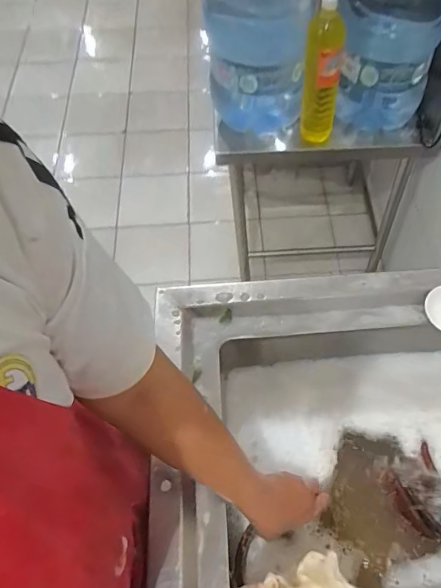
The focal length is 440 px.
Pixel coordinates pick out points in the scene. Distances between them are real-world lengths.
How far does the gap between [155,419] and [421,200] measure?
1381 mm

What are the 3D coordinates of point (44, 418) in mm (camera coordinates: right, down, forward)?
(-103, 77, 275)

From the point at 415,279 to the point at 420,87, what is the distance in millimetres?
740

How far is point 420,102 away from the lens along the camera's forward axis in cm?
122.1

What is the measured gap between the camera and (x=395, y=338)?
69.4 cm

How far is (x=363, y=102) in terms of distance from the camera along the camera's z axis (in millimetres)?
1158

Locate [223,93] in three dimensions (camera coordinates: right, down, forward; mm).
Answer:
(18, -479, 1152)

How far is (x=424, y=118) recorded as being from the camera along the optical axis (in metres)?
1.174

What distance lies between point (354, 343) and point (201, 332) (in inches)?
9.89

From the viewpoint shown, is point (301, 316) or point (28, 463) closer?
point (28, 463)

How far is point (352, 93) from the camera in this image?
1.152m

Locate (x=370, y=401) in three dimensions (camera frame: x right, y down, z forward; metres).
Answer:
(0.260, 0.187, 0.717)

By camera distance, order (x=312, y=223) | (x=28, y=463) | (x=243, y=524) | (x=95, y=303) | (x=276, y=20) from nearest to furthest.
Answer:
(x=28, y=463)
(x=95, y=303)
(x=243, y=524)
(x=276, y=20)
(x=312, y=223)

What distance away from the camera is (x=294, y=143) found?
121.7cm

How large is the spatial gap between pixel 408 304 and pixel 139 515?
496 mm

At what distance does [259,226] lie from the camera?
6.400 ft

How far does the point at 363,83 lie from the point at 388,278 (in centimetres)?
62.7

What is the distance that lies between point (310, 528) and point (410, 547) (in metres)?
0.151

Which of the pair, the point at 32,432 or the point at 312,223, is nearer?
the point at 32,432

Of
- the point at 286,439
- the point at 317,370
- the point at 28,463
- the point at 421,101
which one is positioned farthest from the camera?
the point at 421,101

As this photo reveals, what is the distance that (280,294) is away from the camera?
69.6 centimetres

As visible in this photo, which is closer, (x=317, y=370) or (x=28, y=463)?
(x=28, y=463)

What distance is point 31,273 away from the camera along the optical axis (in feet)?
0.874
